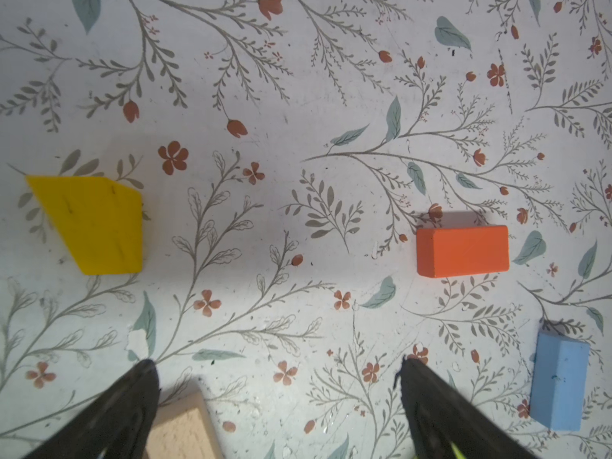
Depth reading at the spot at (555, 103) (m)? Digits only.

0.222

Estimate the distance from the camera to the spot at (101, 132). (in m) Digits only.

0.128

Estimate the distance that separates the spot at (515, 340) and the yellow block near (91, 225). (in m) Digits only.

0.286

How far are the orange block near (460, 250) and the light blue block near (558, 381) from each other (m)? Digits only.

0.123

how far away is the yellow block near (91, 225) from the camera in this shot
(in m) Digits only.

0.106

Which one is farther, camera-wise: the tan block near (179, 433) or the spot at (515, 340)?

spot at (515, 340)

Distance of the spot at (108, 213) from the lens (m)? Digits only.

0.104

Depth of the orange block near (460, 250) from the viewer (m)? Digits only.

0.177

